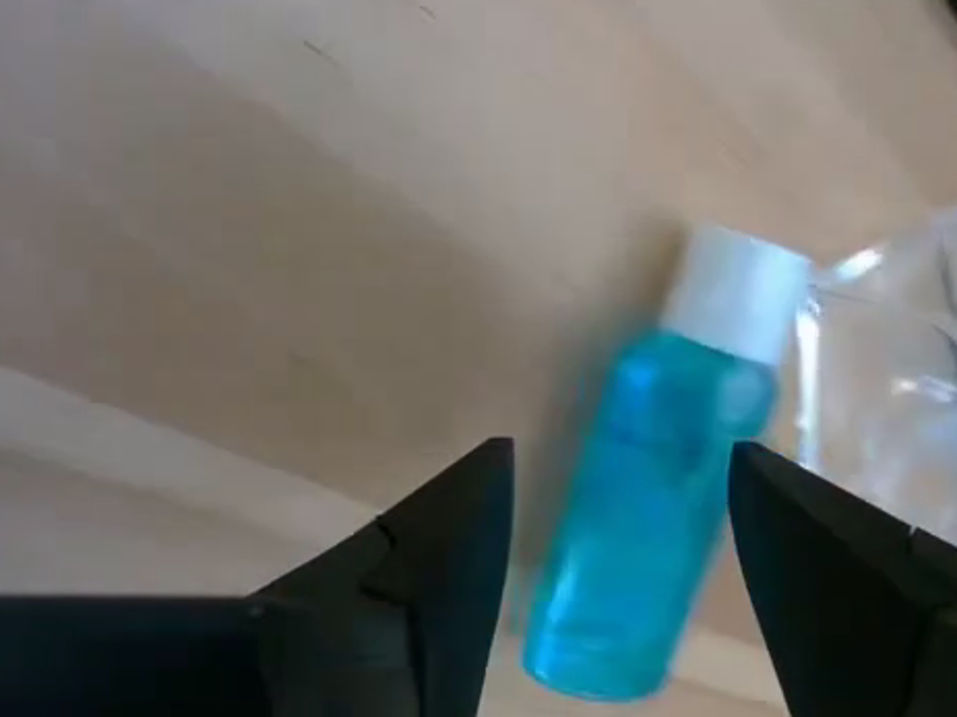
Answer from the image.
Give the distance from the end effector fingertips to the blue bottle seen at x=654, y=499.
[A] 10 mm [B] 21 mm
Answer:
A
